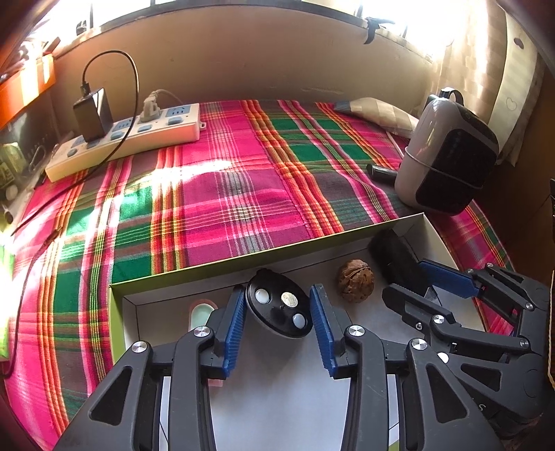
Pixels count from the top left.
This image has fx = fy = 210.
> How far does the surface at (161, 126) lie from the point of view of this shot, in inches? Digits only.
8.0
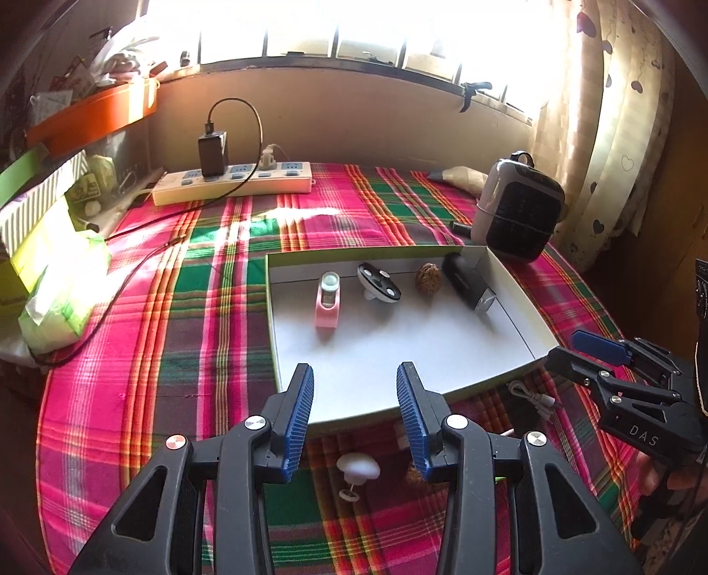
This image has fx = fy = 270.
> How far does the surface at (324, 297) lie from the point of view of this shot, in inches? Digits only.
8.5
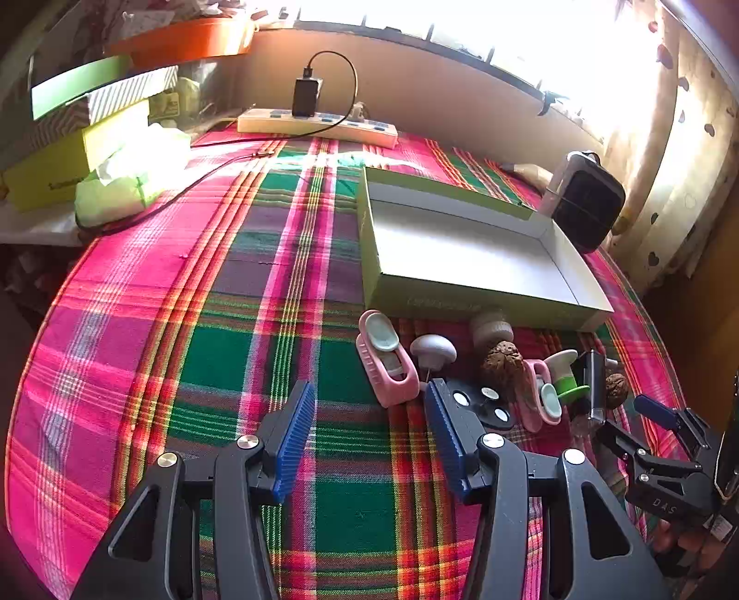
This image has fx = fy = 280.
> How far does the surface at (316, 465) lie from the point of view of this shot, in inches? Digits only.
4.5
